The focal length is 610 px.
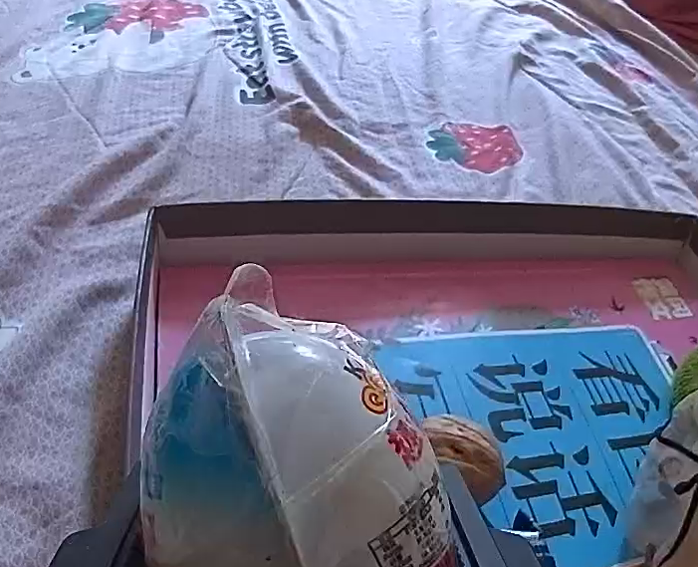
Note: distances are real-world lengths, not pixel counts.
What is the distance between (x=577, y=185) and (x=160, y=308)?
0.278 metres

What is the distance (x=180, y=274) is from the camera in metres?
0.262

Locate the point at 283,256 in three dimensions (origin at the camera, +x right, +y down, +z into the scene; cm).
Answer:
(-3.0, -1.2, 27.7)

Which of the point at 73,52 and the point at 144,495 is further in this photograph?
the point at 73,52

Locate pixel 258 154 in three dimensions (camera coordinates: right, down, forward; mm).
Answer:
(-51, -74, 344)

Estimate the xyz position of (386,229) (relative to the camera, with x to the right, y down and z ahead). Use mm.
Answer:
(18, -25, 287)

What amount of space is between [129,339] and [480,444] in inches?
5.59

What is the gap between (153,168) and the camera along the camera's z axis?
1.031 ft

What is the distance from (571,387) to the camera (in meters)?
0.249

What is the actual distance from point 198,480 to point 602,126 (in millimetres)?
462

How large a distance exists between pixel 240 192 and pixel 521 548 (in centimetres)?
26.1

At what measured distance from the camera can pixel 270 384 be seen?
78 mm

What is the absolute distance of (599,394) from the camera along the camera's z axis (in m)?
0.248

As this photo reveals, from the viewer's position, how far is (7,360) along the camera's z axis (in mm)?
212

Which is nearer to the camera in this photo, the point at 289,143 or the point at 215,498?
the point at 215,498

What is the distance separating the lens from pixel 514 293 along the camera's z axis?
0.289 metres

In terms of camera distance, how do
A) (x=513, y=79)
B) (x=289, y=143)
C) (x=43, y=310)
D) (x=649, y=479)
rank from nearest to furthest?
(x=649, y=479)
(x=43, y=310)
(x=289, y=143)
(x=513, y=79)

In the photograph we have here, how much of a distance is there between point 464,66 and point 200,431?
18.18 inches

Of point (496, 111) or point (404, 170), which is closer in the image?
point (404, 170)

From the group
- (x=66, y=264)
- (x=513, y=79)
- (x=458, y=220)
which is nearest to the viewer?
(x=66, y=264)

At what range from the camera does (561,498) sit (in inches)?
8.11

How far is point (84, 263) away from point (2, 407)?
0.268 ft

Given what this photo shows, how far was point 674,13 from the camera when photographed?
705 mm
